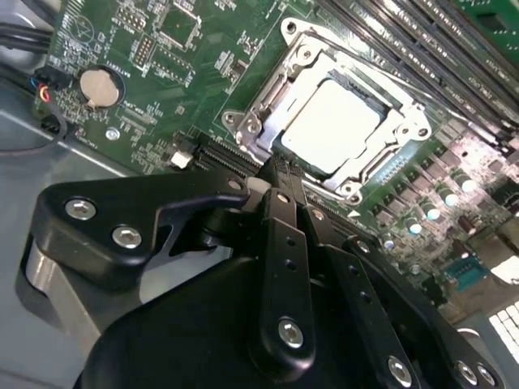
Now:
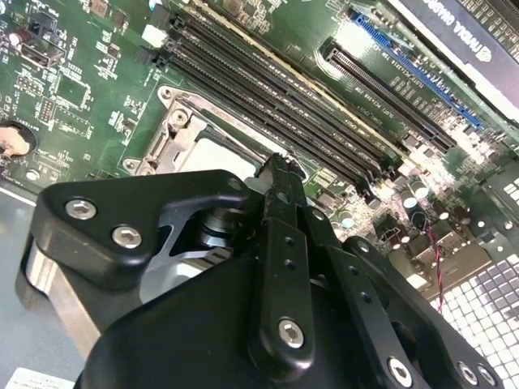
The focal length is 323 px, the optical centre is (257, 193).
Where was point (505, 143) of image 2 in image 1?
out of view
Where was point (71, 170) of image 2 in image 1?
[158, 127]
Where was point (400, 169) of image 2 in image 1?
out of view
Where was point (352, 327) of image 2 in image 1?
on the gripper
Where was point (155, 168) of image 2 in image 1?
[262, 121]
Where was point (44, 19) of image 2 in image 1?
out of view
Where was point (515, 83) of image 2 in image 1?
out of view
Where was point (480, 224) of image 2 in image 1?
out of view
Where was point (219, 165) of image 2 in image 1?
[339, 115]
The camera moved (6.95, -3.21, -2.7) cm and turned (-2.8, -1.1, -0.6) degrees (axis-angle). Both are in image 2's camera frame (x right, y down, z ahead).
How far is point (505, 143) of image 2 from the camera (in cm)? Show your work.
In image 1: out of view, so can't triangulate
Depth by eye ≈ 18.5 cm
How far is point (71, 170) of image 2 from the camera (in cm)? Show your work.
In image 1: (158, 127)
Lens distortion: small
Without the rotation = (158, 127) rotated by (2.8, 1.1, 0.6) degrees = (164, 110)
Shift in x = 164 - 71 = 93 px
Pixels from centre = 164 - 257 = -93 px
Depth = (focal length * move right - pixels from centre * move ahead) / shift = (323 * 6.95 - (-93) * (-2.7)) / 93 = (2244.85 - 251.1) / 93 = 1993.75 / 93 = 21.4 cm
